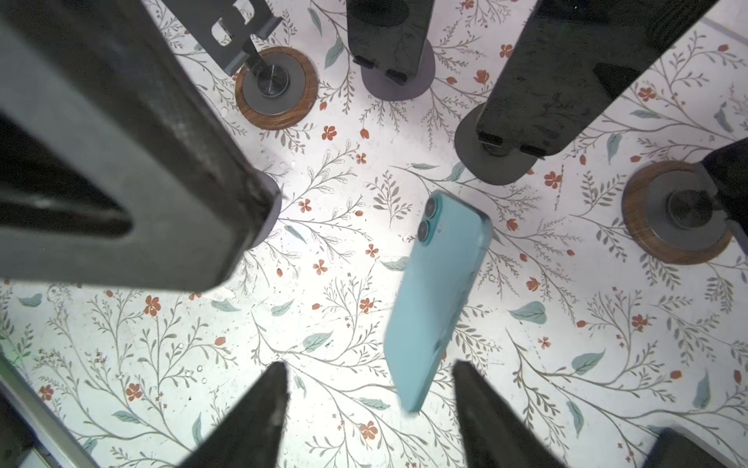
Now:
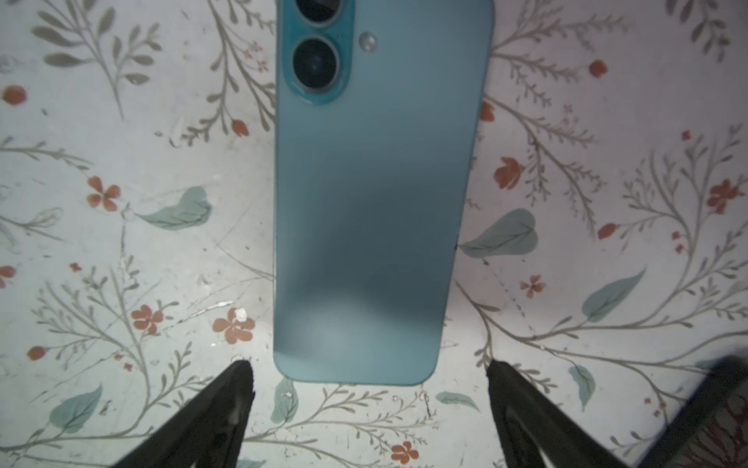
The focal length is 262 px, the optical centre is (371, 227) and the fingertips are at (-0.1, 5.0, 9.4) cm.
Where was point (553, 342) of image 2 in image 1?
[556, 380]
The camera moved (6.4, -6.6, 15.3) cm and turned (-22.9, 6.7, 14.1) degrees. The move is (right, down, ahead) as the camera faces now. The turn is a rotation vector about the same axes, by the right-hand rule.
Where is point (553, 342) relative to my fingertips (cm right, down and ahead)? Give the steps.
Same point in image 1: (556, 380)
Lens distortion: small
With the camera's turn undone = (556, 380) rotated by (22.9, -6.7, -14.1) degrees = (513, 220)
Disparity in y = 220 - 342 = -122 px
Pixels from centre = 220 - 227 = -7 px
Depth = (focal length · move down - pixels from centre · move ahead) / disparity = (262 · (-6.6) - (-7) · 15.3) / (-122) = (-1729.2 - (-107.1)) / (-122) = -1622.1 / (-122) = 13.3 cm
Right of the camera ≈ 9.3 cm
Down from the camera ≈ 5.5 cm
Offset = (right, down, depth) - fingertips = (9.3, 5.5, 13.3) - (-0.1, 5.0, 9.4) = (9.4, 0.5, 3.9) cm
If I closed now, would that point be between the fingertips? no
